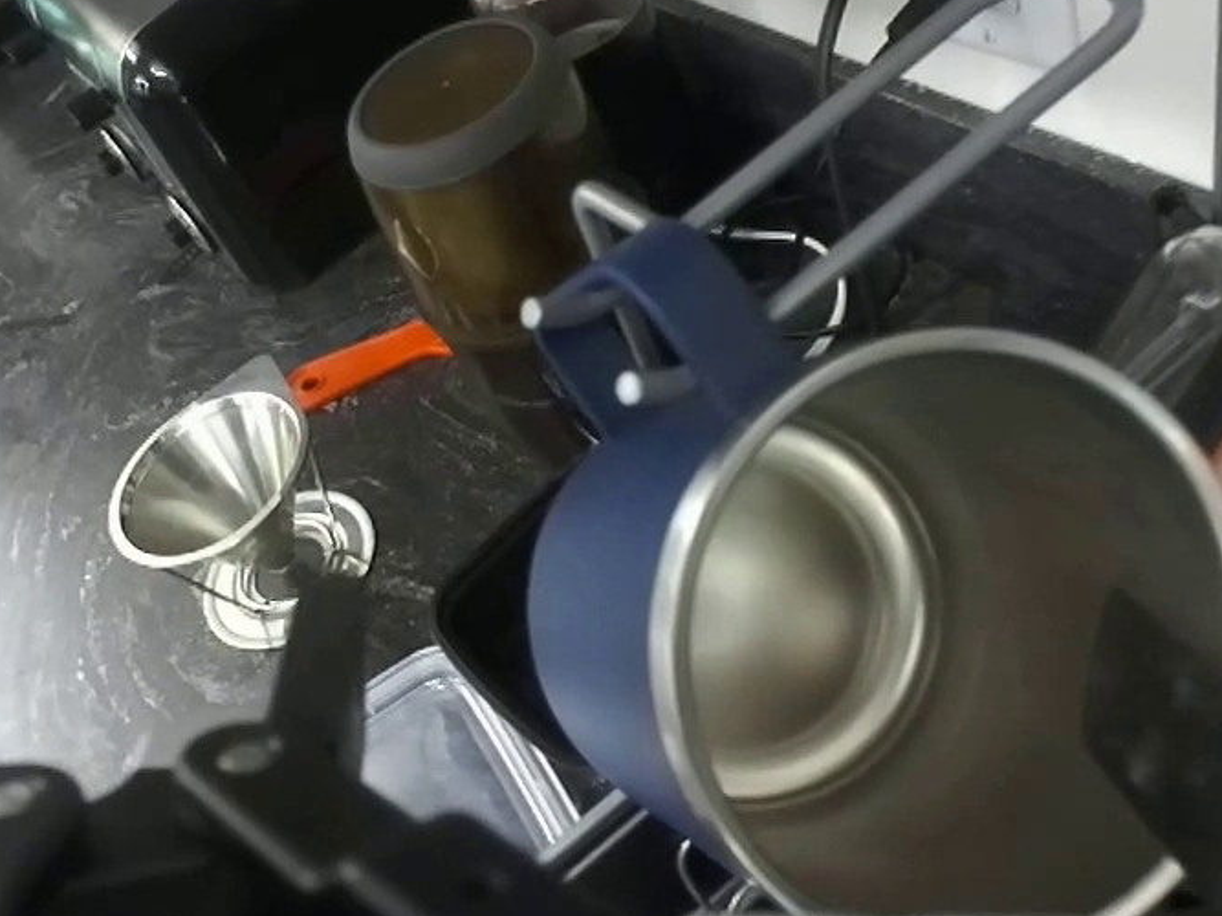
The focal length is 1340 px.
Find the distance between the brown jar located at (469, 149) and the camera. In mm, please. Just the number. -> 513
